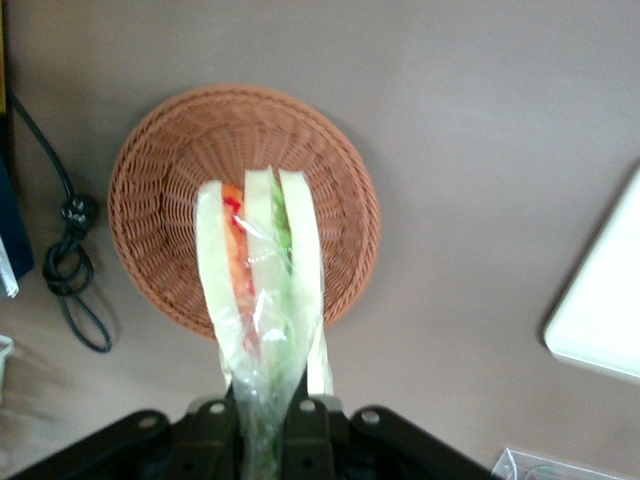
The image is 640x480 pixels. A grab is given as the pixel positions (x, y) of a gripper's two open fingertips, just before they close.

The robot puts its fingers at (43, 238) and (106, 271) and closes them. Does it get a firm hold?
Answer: Yes

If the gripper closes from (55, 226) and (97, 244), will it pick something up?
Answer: Yes

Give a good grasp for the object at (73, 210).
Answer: [[51, 230], [96, 251]]

